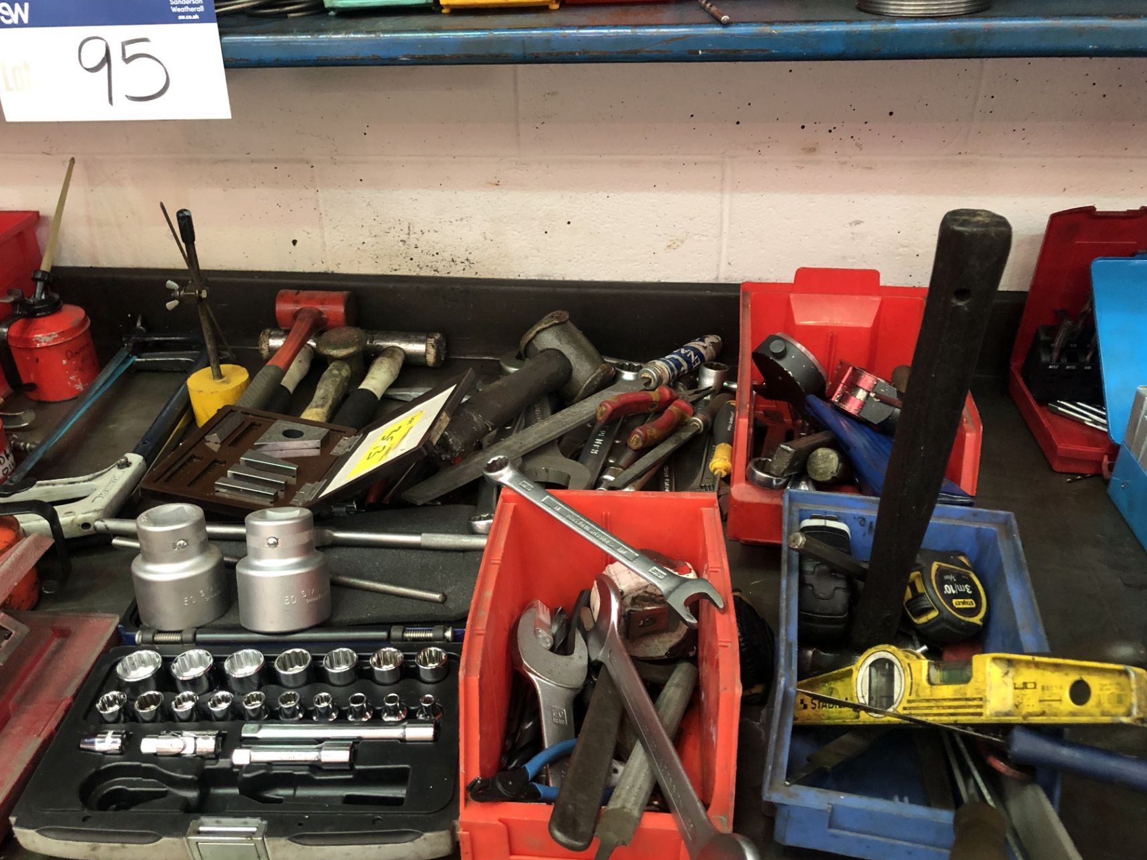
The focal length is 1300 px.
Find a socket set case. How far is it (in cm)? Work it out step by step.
Pixel: (248, 796)
Edge pixels: (23, 796), (455, 765)
Apparent span = √((455 - 23)² + (796 - 765)²) = 433 px
True span ≈ 28.7 cm
Distance from the camera = focal length · true span / apparent span = 1300 · 28.7 / 433 = 86.2 cm
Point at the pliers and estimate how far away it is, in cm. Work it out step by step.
Pixel: (523, 779)
Edge pixels: (471, 796), (609, 788)
Apparent span = √((609 - 471)² + (796 - 788)²) = 138 px
True span ≈ 8.5 cm
Distance from the camera = focal length · true span / apparent span = 1300 · 8.5 / 138 = 80.1 cm
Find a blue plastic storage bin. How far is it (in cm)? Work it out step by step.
Pixel: (894, 761)
Edge pixels: (836, 852), (948, 507)
Apparent span = √((948 - 836)² + (852 - 507)²) = 363 px
True span ≈ 23.8 cm
Distance from the camera = focal length · true span / apparent span = 1300 · 23.8 / 363 = 85.2 cm
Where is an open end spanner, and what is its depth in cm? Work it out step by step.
Pixel: (606, 541)
Edge pixels: (488, 463), (721, 608)
Apparent span = √((721 - 488)² + (608 - 463)²) = 274 px
True span ≈ 19.0 cm
Distance from the camera = focal length · true span / apparent span = 1300 · 19.0 / 274 = 90.1 cm
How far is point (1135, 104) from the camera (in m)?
1.19
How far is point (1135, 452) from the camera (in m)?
1.10
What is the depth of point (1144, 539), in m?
1.08
